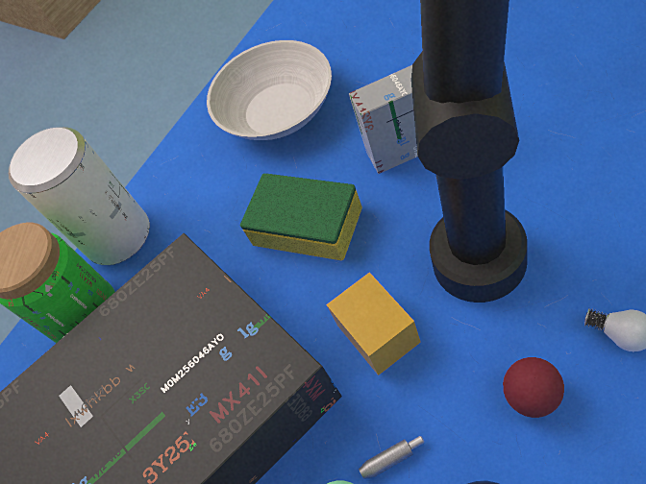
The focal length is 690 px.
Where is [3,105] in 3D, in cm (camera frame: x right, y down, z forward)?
(-104.6, -44.8, 227.1)

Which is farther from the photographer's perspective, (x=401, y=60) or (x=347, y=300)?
(x=401, y=60)

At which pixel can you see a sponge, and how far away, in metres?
(302, 215), 0.565 metres

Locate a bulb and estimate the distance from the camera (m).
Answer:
[624, 327], 0.458 m

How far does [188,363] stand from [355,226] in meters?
0.185

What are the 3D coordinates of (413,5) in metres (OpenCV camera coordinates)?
(0.095, -0.248, 0.717)

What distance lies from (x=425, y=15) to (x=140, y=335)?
0.312 metres

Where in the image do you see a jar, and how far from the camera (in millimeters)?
[41,278], 516 millimeters

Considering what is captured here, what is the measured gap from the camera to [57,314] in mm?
543

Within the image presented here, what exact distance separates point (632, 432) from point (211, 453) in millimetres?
275

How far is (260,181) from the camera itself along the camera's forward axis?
596 mm

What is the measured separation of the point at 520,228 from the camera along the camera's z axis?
0.509m

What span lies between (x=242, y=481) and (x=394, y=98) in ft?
1.017

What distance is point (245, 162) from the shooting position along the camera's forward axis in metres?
0.657

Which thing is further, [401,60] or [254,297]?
[401,60]

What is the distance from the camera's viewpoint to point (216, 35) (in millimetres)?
2196

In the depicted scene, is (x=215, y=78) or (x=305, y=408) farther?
(x=215, y=78)

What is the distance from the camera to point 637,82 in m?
0.595

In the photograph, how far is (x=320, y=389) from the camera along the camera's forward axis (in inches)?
18.80

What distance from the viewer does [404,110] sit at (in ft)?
1.834

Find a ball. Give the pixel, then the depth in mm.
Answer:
[534,387], 440 mm
